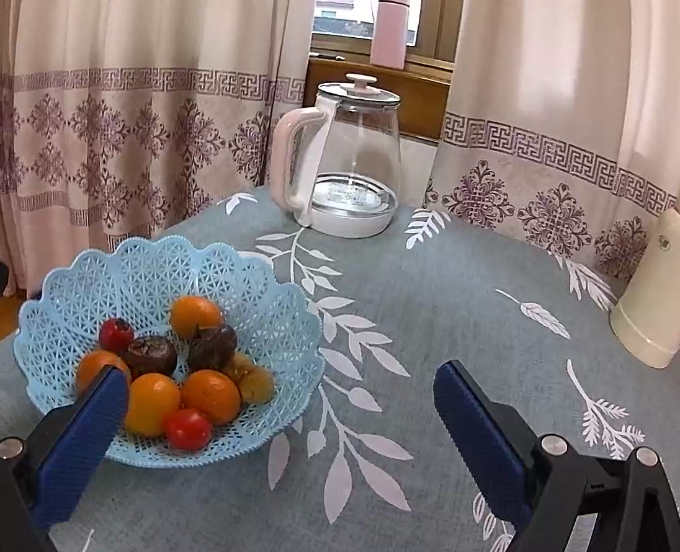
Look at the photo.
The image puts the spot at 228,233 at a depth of 0.438 m.
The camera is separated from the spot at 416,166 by 0.673 m.
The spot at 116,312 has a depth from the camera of 0.277 m.
